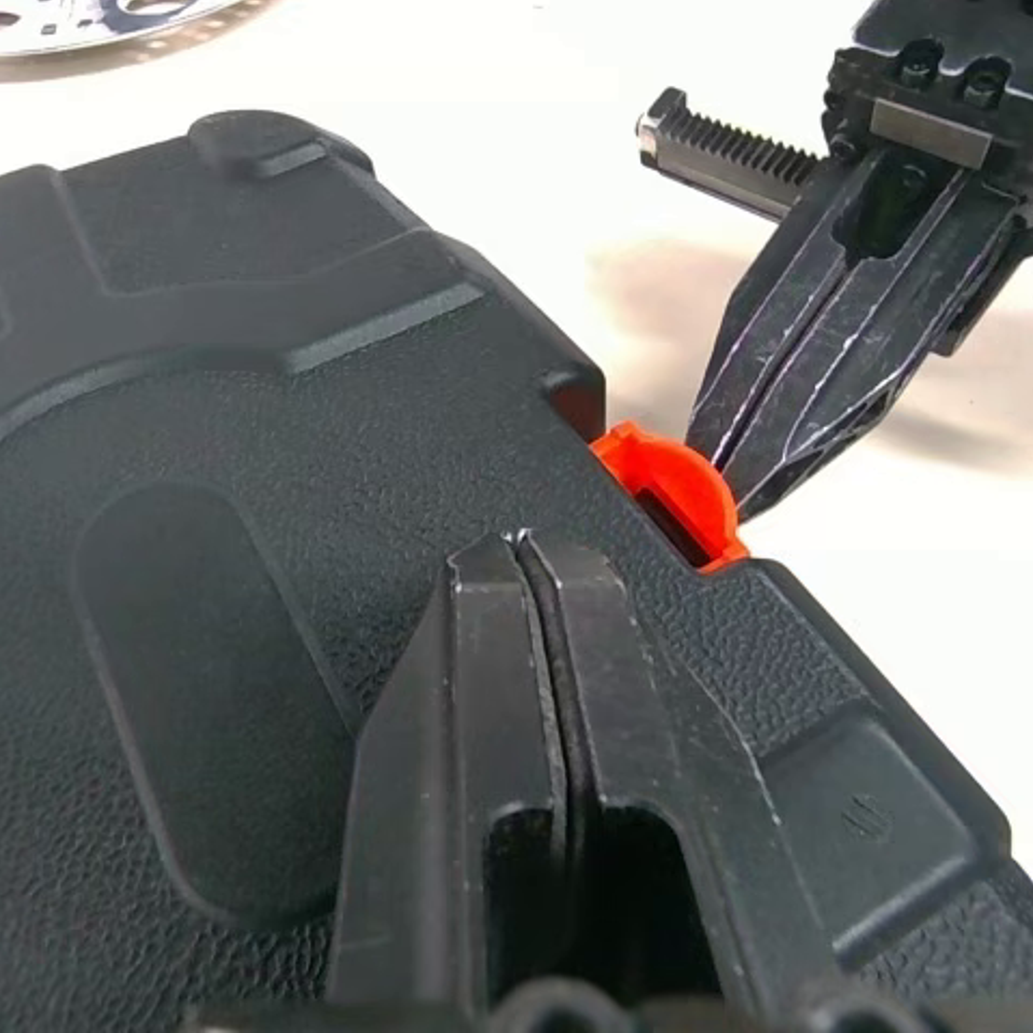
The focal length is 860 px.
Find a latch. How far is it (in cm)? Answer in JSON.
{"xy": [663, 477], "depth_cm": 11.6}
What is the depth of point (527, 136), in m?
0.246
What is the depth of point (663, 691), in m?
0.069
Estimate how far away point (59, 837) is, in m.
0.090
